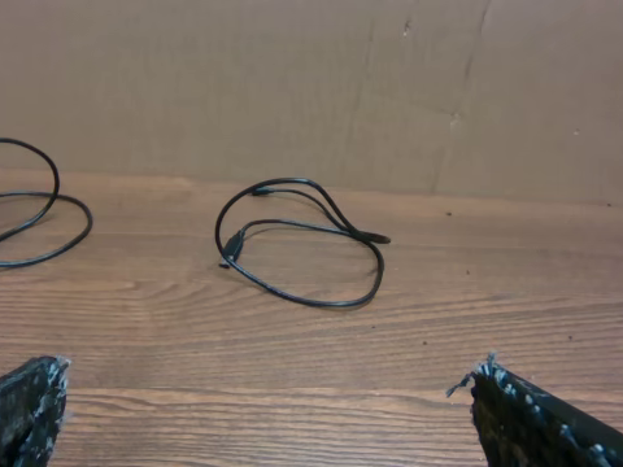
> Compared with the point at 88,156, is the point at 487,387 closer to the camera?
yep
> Report the point-to-point distance between the point at 88,156 and the point at 447,116. Report lengths in cm. No need to be exact. Tell me briefly.
51 cm
> depth from camera for the point at 417,231
Report lengths in cm. No need to be exact. Tell me briefly.
About 55 cm.
> Could you work out the distance between the point at 487,387 and the point at 284,244? Report lengths in cm. No need to be exact. Tell me briefly.
~39 cm
> If you measured from the camera, would the point at 447,116 or the point at 284,244 be closer? Tell me briefly.
The point at 284,244, I think.
> camera to the point at 94,385 distance pls
Report lengths in cm. No need to be exact. Tell me briefly.
28 cm.
